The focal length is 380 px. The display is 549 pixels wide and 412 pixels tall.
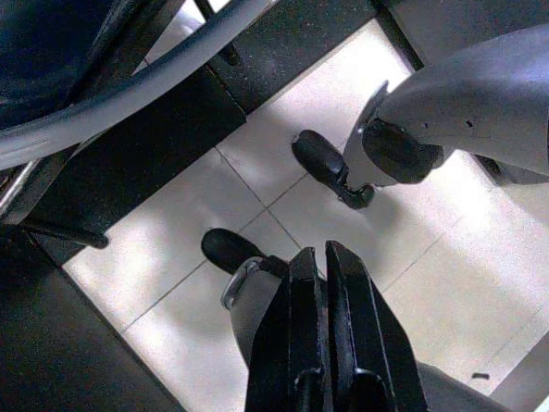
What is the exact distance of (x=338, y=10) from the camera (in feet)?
2.302

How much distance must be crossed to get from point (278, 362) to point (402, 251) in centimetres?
72.3

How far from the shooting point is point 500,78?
235 millimetres

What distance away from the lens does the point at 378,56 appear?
73.5 centimetres

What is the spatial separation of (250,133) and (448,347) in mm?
582

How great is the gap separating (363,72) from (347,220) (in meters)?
0.288

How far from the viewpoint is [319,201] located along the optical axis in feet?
2.379

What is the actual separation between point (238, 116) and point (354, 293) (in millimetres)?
633

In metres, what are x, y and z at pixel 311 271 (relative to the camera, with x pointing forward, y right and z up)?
(0.093, 0.009, -0.016)

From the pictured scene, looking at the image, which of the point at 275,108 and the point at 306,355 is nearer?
the point at 306,355

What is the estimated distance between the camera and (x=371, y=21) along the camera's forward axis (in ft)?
2.398

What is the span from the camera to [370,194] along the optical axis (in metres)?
0.712

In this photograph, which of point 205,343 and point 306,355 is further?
point 205,343

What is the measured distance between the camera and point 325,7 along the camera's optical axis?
0.696m

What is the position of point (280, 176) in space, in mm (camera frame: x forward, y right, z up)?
(698, 11, 54)

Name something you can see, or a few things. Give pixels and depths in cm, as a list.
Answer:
- tiled floor (168, 212): 66.0 cm

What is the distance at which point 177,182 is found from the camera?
665mm

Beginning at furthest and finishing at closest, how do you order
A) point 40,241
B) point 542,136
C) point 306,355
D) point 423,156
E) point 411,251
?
1. point 411,251
2. point 40,241
3. point 423,156
4. point 542,136
5. point 306,355
